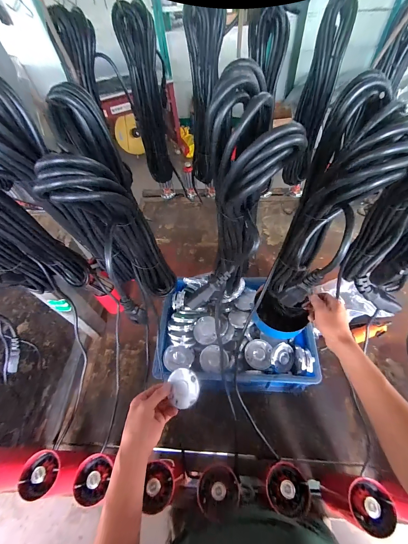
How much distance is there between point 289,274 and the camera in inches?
12.74

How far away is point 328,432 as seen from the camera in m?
0.60

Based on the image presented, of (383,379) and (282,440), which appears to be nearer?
(383,379)

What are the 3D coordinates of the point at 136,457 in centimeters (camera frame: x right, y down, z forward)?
(-11.2, 31.4, 39.0)

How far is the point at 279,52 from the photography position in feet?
1.49

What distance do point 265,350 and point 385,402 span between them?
27.2 centimetres

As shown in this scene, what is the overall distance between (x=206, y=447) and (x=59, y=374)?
492mm

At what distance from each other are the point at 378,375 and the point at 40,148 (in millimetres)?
572

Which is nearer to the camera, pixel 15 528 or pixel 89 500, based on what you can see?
pixel 89 500

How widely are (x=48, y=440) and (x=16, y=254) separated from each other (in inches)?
21.29

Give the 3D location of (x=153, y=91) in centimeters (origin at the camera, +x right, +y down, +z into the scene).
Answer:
(-10.9, -39.4, 53.0)

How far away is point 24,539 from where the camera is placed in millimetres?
1102

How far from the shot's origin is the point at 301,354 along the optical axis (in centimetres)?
56.4

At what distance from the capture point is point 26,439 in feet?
2.10

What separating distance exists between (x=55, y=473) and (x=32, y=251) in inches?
17.25

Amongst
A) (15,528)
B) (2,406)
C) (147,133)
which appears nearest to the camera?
(147,133)

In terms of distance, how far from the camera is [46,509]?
115.5 cm

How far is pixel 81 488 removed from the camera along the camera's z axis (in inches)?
17.68

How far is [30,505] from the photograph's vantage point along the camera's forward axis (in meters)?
1.17

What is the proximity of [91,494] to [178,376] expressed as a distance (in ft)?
0.85

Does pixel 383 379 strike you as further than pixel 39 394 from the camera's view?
No

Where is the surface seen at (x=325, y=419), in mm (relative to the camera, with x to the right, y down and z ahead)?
(338, 413, 629)

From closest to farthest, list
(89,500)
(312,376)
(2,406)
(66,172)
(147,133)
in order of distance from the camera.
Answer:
(66,172)
(89,500)
(312,376)
(147,133)
(2,406)
